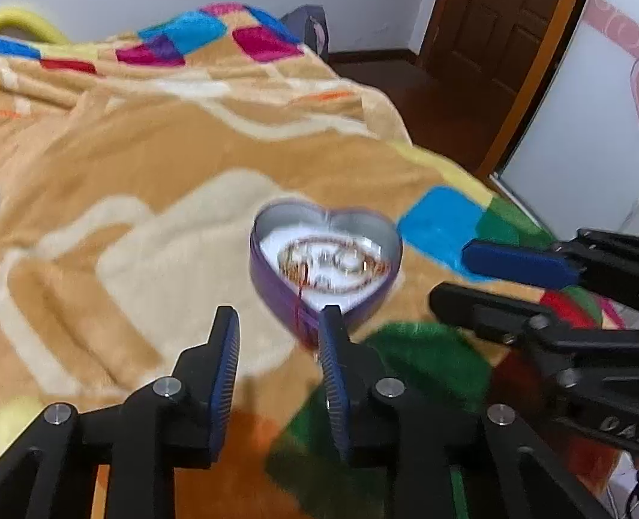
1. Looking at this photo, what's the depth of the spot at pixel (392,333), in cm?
22.8 centimeters
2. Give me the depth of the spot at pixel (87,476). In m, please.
0.057 meters
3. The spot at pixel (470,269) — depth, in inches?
6.9 inches
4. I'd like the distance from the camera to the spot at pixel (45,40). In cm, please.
81.4 centimeters
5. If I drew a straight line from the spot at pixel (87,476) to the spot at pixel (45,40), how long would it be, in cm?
138.1 centimeters
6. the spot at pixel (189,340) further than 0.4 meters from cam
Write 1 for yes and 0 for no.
0
